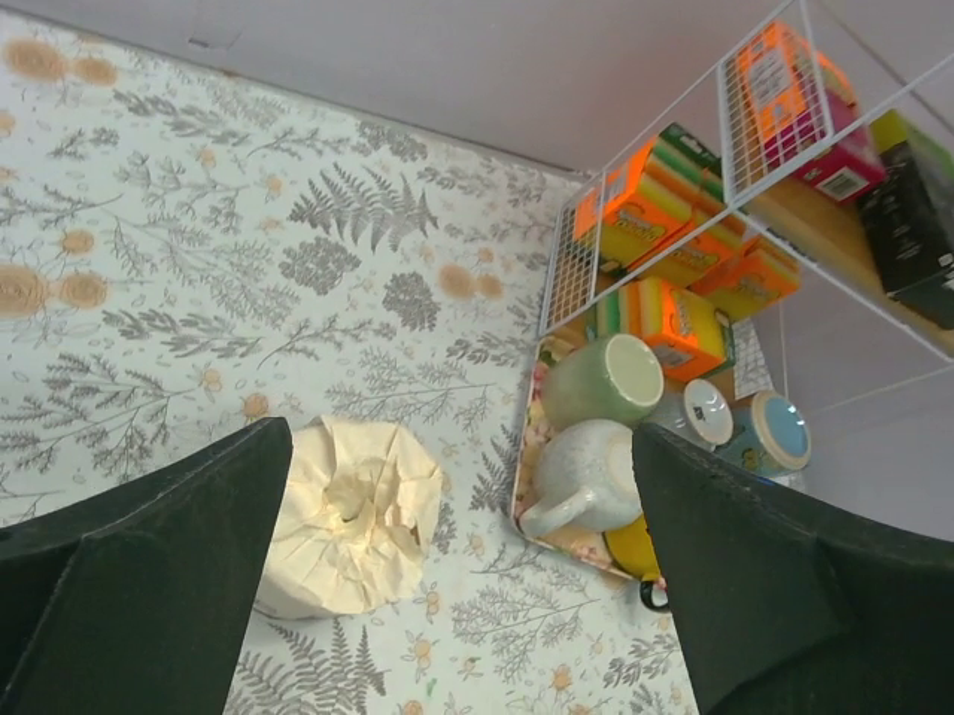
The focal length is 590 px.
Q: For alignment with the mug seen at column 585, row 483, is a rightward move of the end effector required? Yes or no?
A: Yes.
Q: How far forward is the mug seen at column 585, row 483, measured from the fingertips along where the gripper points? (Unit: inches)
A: 5.8 in.
